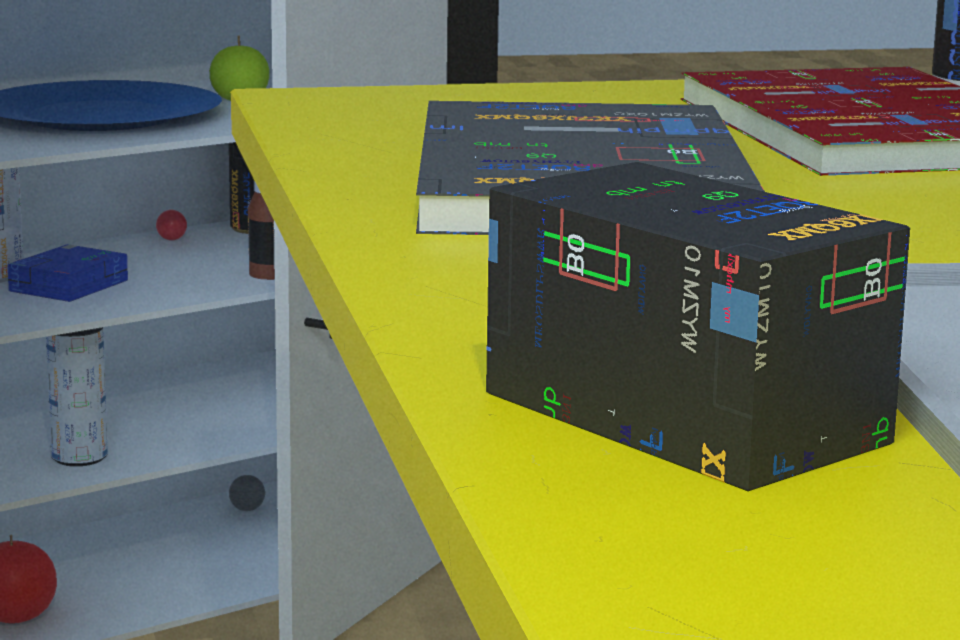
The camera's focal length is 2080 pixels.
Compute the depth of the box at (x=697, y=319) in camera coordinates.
Roughly 2.1 ft.

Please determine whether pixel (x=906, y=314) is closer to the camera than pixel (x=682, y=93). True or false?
True.

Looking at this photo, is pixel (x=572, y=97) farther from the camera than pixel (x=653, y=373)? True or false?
True.

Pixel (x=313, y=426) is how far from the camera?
Roughly 6.2 ft.

